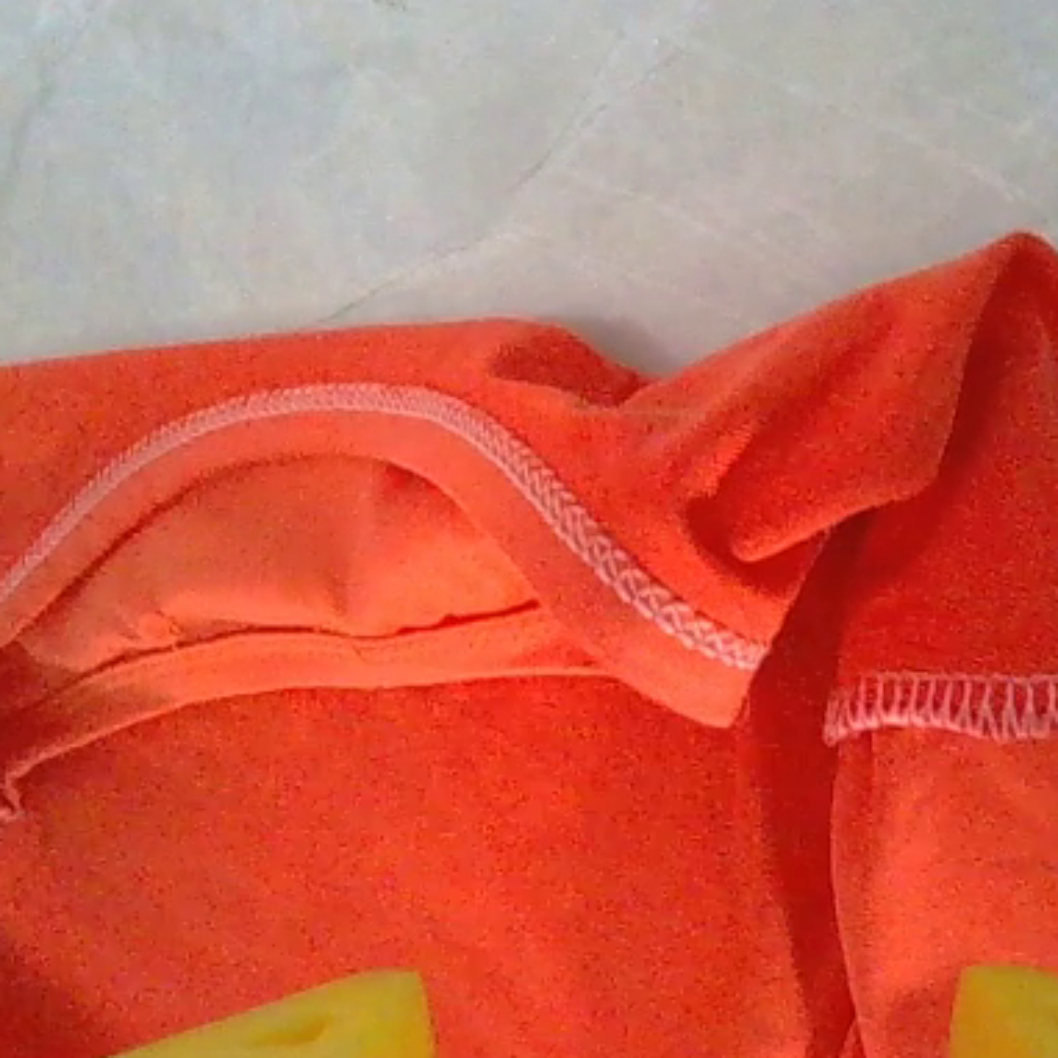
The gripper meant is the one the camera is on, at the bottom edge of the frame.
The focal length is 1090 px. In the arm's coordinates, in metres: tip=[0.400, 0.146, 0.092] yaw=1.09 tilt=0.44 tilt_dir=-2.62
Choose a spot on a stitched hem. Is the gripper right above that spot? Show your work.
Stitched hem: pixel (995, 703)
Spot straight below the gripper: (842, 788)
Error right in the image ~ 0.019 m
Error up in the image ~ 0.016 m
Image right, in the arm's axes = (cos(yaw), sin(yaw)) = (cos(1.09), sin(1.09)) = (0.462, 0.887)
Image up, in the arm's axes = (-sin(yaw), cos(yaw)) = (-0.887, 0.462)
Move = error right * image right + error up * image up = 0.019 * (0.462, 0.887) + 0.016 * (-0.887, 0.462) = (-0.005, 0.024) m
Goal = tip + move = (0.400, 0.146) + (-0.005, 0.024) = (0.395, 0.170) m
Length of the move = sqrt((-0.005)**2 + 0.024**2) = 0.025 m
Lined up (within 0.02 m)? 0.025 >= 0.02, so no
